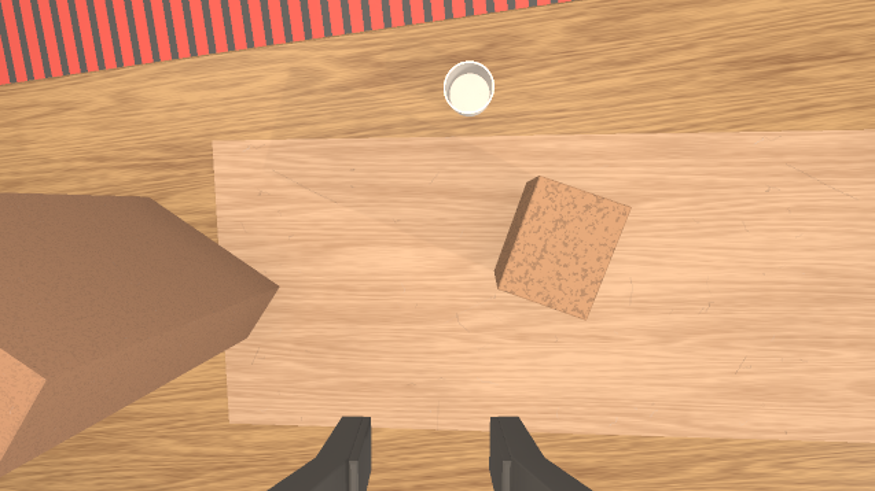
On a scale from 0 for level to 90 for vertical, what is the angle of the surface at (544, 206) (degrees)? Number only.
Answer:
0
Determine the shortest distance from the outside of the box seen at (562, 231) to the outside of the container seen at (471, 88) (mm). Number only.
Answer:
61
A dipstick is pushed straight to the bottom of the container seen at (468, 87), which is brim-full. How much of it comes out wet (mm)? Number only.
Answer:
22
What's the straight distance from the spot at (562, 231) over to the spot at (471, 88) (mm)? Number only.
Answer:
148
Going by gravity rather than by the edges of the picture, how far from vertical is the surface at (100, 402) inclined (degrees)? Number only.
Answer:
0
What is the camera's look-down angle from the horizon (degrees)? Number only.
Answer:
83
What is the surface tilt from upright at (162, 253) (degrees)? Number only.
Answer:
0
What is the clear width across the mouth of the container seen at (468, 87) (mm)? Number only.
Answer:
34
